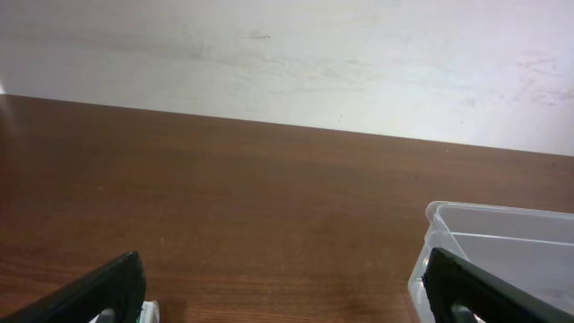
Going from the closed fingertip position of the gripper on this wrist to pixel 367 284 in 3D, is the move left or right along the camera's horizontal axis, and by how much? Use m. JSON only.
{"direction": "right", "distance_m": 0.082}

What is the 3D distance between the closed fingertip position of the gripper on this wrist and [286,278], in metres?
0.214

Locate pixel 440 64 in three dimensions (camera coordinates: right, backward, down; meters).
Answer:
(0.301, -0.571, -0.194)

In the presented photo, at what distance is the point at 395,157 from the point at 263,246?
34.3 centimetres

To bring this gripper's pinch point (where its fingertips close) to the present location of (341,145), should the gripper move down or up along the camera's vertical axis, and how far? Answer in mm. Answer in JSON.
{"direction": "up", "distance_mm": 66}

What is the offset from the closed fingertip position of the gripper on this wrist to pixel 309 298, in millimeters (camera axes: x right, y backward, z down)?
(22, -182, 96)

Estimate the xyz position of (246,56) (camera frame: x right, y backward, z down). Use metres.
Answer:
(-0.082, -0.563, -0.204)

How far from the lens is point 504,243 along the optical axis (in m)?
0.291

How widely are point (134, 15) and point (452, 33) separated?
0.589m

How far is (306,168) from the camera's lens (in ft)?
1.585

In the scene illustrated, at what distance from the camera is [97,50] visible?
0.553m

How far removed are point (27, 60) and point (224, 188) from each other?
0.504 m

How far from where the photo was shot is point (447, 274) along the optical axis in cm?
8.3

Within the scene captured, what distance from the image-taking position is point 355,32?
543 millimetres

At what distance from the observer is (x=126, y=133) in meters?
0.511

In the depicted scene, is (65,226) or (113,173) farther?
(113,173)

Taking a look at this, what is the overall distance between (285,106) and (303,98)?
41 mm

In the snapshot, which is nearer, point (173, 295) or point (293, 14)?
point (173, 295)

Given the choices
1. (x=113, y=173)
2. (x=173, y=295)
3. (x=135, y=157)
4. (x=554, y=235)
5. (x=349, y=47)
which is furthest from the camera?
(x=349, y=47)

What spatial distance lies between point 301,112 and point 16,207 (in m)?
0.473

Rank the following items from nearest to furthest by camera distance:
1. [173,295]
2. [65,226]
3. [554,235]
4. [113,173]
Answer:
1. [173,295]
2. [554,235]
3. [65,226]
4. [113,173]

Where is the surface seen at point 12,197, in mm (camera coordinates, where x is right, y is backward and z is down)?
(-327, -341, 42)

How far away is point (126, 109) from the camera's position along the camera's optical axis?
59.3cm

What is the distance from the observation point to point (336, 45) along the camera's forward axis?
554 millimetres

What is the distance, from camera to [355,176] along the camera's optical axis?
48.0cm

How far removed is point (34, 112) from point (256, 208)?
48.1 centimetres

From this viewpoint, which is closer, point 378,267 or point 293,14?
point 378,267
